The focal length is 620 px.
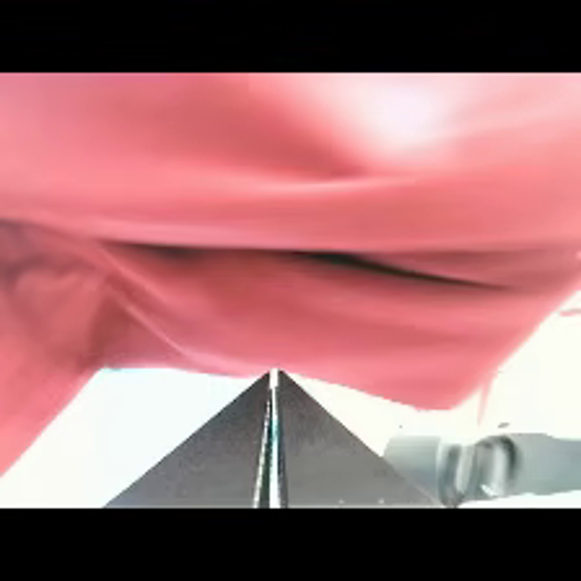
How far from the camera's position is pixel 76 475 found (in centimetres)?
39.7

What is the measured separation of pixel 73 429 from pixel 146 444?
0.214ft

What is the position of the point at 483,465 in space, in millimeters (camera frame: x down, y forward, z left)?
(172, 646, -221)

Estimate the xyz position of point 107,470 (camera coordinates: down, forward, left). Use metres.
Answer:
(0.114, 0.417, 0.109)

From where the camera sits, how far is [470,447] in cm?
65.9

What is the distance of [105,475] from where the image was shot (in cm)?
41.5

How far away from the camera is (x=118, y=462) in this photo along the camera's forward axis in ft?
1.395

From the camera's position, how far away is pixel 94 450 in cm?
41.1

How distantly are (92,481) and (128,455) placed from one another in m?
0.034

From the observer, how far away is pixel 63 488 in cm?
38.7

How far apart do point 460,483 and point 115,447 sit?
383 millimetres

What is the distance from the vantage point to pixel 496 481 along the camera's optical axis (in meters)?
0.634

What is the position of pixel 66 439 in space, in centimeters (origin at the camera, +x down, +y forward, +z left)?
(8.8, 39.2, 12.9)

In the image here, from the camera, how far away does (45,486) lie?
0.377 meters

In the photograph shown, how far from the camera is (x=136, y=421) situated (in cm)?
44.1
